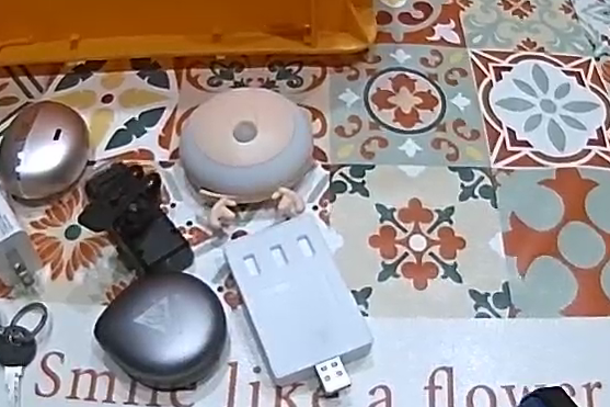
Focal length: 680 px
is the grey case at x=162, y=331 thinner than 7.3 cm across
Yes.

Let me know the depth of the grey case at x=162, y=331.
About 29.7 cm.

